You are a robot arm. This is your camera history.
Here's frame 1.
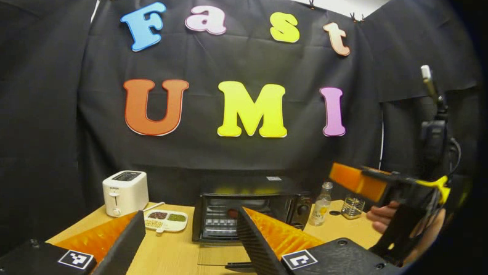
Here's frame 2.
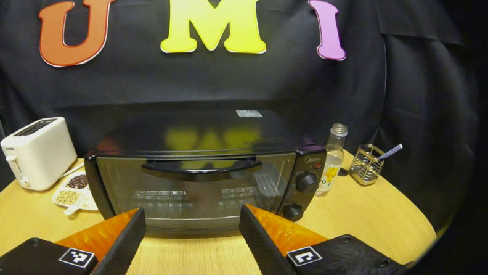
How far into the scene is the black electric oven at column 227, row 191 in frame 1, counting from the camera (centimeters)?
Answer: About 49.4 cm.
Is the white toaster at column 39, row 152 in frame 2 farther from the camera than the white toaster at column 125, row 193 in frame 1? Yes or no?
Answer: No.
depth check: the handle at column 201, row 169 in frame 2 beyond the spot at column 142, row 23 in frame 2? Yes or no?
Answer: No.
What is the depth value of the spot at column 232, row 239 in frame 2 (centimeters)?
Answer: About 29.3 cm.
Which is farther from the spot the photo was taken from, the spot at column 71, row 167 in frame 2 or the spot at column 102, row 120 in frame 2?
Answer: The spot at column 102, row 120 in frame 2.
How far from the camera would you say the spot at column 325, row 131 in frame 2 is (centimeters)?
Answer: About 74.0 cm.
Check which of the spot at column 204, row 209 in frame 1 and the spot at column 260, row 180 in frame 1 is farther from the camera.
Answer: The spot at column 260, row 180 in frame 1.
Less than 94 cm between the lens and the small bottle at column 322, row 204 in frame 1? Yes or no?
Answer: Yes.
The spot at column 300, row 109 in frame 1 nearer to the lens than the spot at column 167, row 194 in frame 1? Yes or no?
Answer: No.
